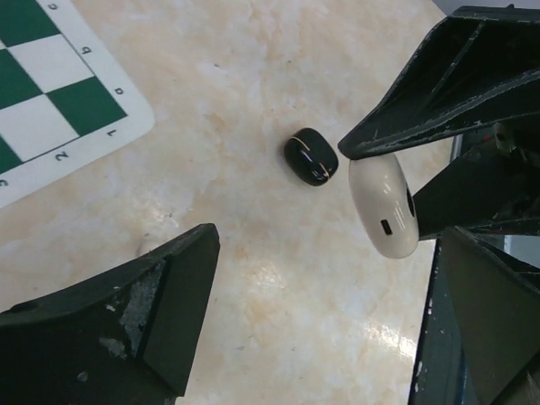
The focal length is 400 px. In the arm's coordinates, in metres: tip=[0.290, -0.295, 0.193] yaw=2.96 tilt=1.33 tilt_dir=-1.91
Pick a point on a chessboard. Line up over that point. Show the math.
Chessboard: at (42, 107)
Spot straight below the gripper: (195, 295)
Offset right in the image: about -0.122 m
Offset up in the image: about 0.113 m
Image right, in the arm's axes = (cos(yaw), sin(yaw)) = (cos(2.96), sin(2.96)) = (-0.984, 0.181)
Image up, in the arm's axes = (-sin(yaw), cos(yaw)) = (-0.181, -0.984)
Move = offset right * image right + offset up * image up = -0.122 * (-0.984, 0.181) + 0.113 * (-0.181, -0.984) = (0.100, -0.133) m
New position = tip + move = (0.290, -0.295) + (0.100, -0.133) = (0.390, -0.428) m
Length of the move = sqrt(0.100^2 + (-0.133)^2) = 0.166 m
Lined up already (within 0.02 m)? 0.166 >= 0.02, so no
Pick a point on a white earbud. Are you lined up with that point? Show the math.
White earbud: at (375, 175)
Spot straight below the gripper: (195, 295)
Offset right in the image: about 0.018 m
Offset up in the image: about 0.028 m
Image right, in the arm's axes = (cos(yaw), sin(yaw)) = (cos(2.96), sin(2.96)) = (-0.984, 0.181)
Image up, in the arm's axes = (-sin(yaw), cos(yaw)) = (-0.181, -0.984)
Move = offset right * image right + offset up * image up = 0.018 * (-0.984, 0.181) + 0.028 * (-0.181, -0.984) = (-0.023, -0.024) m
New position = tip + move = (0.290, -0.295) + (-0.023, -0.024) = (0.267, -0.319) m
Length of the move = sqrt((-0.023)^2 + (-0.024)^2) = 0.033 m
Lined up (within 0.02 m)? 0.033 >= 0.02, so no
